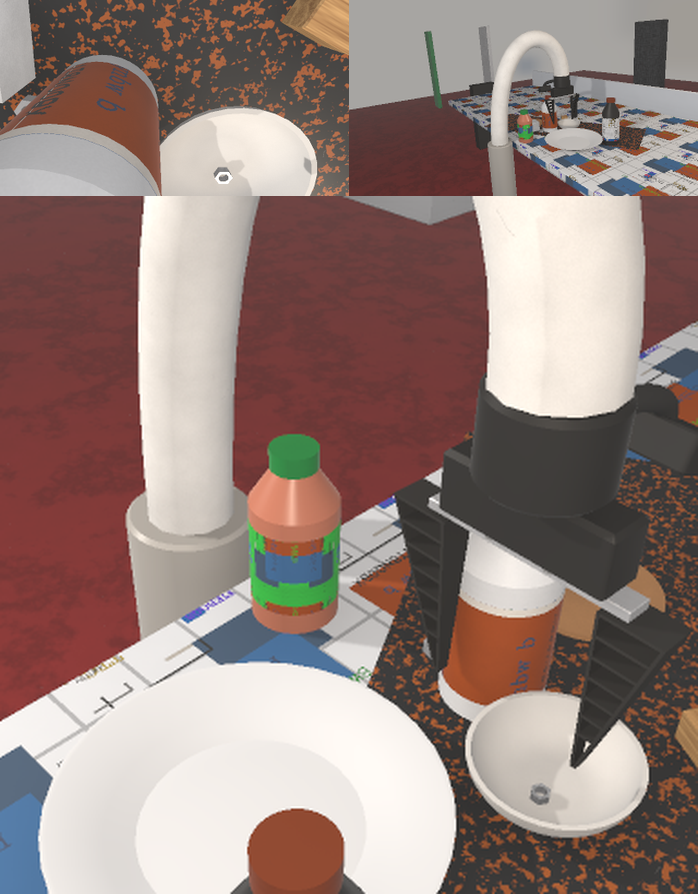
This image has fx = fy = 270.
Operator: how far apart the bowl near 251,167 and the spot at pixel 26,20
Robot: 15.9 cm
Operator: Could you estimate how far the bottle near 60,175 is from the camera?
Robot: 5.3 cm
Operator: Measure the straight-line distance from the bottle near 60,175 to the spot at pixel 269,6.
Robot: 13.1 cm
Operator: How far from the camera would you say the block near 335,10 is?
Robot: 12.4 cm
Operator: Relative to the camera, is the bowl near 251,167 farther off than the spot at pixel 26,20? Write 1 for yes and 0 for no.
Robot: 1
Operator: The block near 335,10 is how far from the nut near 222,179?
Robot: 11.2 cm
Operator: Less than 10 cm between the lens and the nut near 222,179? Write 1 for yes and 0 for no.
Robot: 0
